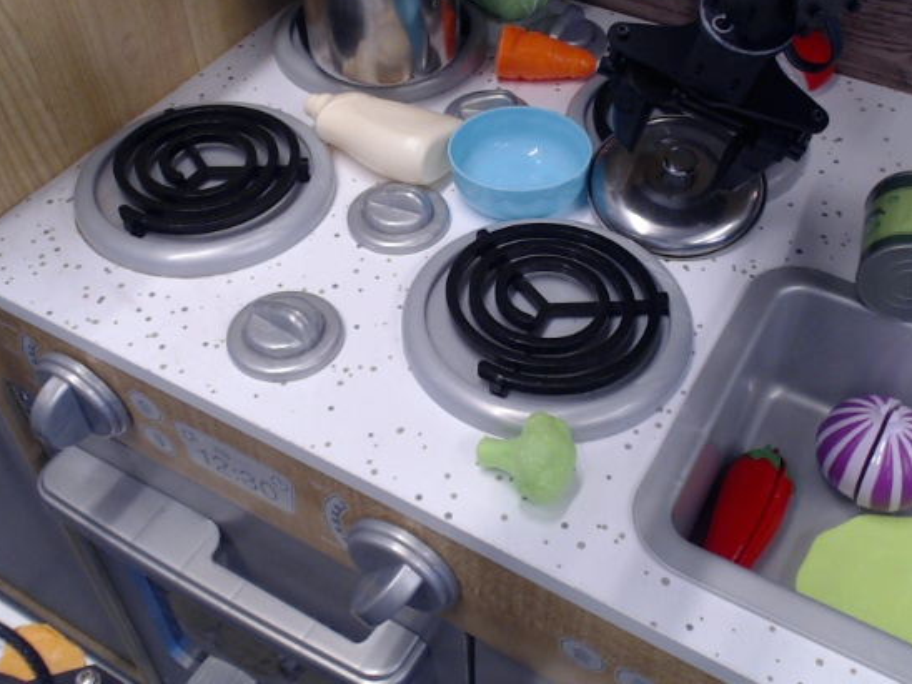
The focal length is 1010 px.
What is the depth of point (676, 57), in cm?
43.5
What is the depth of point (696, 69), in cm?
41.8
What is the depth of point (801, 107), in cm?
43.0
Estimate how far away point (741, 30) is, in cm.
38.3
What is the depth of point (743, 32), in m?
0.383
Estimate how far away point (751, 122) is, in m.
0.447
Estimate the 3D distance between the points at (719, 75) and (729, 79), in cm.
0.4
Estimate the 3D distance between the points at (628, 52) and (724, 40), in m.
0.060
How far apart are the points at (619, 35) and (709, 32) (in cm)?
5.8
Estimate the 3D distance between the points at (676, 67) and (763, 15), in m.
0.068
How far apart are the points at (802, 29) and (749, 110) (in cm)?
5.9
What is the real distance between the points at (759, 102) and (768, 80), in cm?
1.2
